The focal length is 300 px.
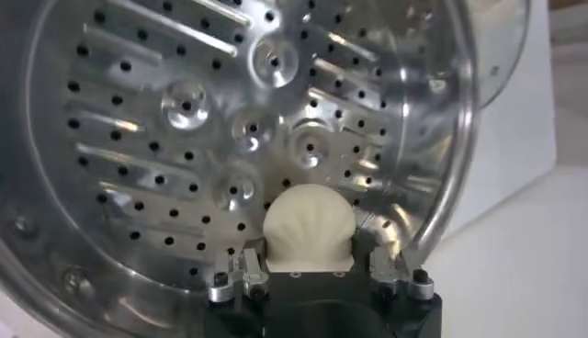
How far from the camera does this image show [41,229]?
17.2 centimetres

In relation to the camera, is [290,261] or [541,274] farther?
[541,274]

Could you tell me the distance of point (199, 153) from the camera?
22.1cm

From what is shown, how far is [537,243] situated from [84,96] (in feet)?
1.97

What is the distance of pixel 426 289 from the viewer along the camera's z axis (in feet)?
0.48

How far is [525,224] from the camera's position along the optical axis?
0.50 meters

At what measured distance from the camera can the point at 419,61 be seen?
0.752 ft

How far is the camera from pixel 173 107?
21.0cm

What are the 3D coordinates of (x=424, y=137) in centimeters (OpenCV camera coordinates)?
(10.4, -3.0, 24.5)

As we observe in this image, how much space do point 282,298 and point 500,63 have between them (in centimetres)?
54.6

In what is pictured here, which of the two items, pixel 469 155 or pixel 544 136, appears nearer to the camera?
pixel 469 155

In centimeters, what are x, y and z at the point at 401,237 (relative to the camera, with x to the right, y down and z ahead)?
(9.1, 5.4, 26.2)

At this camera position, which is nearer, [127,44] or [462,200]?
[127,44]

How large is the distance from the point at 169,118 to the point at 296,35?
11.1cm

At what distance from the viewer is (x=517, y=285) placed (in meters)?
0.42

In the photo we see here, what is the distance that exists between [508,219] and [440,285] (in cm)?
18.3

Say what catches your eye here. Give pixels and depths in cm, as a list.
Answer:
- perforated tray (185, 138): 21.6 cm

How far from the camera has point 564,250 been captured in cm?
44.2
